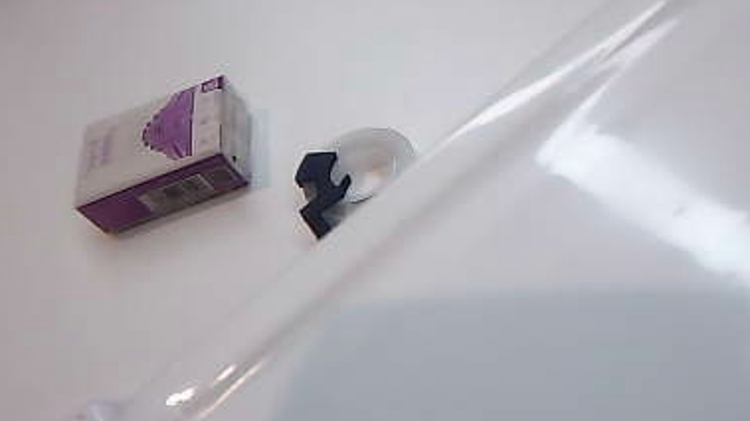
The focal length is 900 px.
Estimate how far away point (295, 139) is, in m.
0.416
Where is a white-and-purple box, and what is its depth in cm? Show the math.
Location: (173, 153)
Opposite edges: (77, 187), (250, 124)
Size in pixels = √((250 - 77)² + (187 - 124)²) = 184 px
Actual size ≈ 8.1 cm
Depth = focal length × actual size / size in pixels = 900 × 8.1 / 184 = 39.6 cm
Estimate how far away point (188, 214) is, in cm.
41.0
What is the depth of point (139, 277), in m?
0.397
